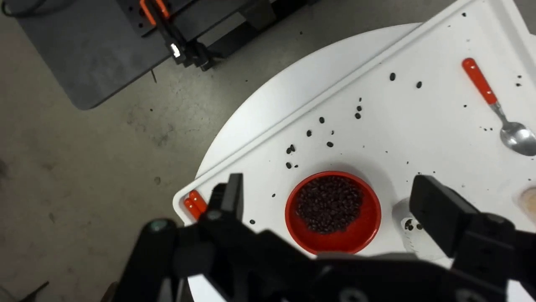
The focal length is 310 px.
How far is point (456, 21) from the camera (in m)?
0.491
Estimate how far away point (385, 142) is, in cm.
55.4
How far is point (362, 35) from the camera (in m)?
0.516
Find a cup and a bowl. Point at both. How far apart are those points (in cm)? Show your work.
Cup: at (419, 247), depth ≈ 59.4 cm
Bowl: at (356, 237), depth ≈ 56.8 cm
Gap across the image ≈ 13.2 cm
Depth gap = 59.4 - 56.8 = 2.6 cm
Distance = sqrt(gap across the image^2 + depth gap^2) = sqrt(13.2^2 + 2.6^2) = 13.5 cm
